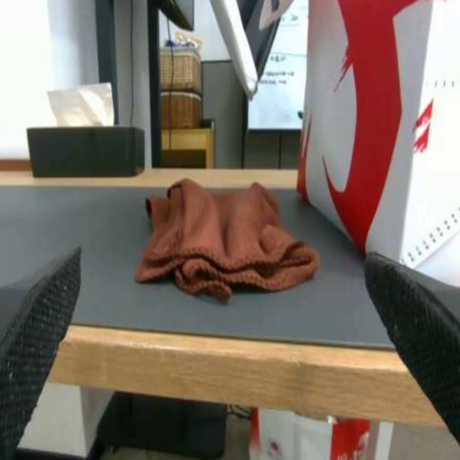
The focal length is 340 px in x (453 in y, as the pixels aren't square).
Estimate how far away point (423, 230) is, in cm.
22.2
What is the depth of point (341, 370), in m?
0.162
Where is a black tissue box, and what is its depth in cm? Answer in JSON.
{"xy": [63, 151], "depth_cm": 72.8}
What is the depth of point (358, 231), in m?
0.281
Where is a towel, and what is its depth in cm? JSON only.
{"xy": [220, 242], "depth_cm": 25.2}
